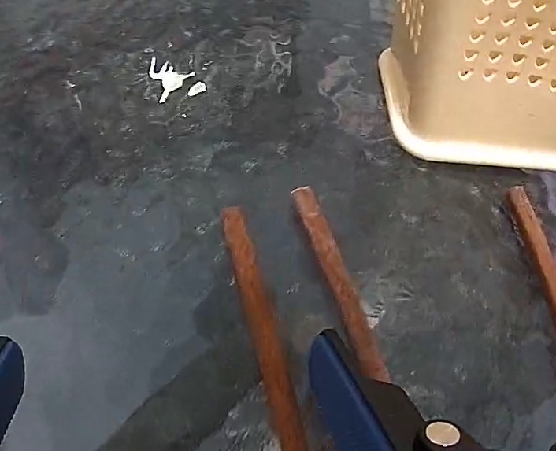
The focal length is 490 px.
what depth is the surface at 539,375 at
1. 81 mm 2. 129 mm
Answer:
2
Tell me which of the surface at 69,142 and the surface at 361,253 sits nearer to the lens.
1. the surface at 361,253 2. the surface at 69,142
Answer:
1
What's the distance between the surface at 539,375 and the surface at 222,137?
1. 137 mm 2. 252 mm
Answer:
1
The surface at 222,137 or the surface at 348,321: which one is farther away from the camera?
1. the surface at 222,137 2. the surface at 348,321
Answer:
1
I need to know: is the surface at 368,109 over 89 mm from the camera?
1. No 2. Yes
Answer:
2
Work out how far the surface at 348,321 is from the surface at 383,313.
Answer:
12 mm
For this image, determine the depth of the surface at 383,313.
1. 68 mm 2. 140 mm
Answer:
2
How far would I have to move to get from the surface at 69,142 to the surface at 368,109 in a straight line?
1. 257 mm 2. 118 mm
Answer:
2
